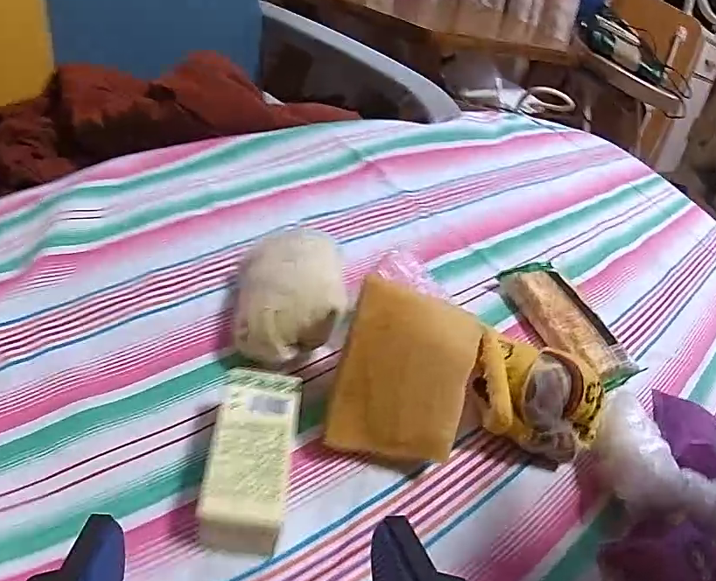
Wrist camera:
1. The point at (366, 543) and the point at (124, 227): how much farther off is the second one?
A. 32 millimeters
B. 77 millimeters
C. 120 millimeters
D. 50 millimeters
C
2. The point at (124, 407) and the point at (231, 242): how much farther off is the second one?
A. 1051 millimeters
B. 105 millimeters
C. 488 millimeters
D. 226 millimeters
B
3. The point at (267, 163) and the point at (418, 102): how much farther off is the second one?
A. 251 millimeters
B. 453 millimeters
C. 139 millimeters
A
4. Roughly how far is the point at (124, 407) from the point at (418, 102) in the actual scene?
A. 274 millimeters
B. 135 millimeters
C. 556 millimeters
C
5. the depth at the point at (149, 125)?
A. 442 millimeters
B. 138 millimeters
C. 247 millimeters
A
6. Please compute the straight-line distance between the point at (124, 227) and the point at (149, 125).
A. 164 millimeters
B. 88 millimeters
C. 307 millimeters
A
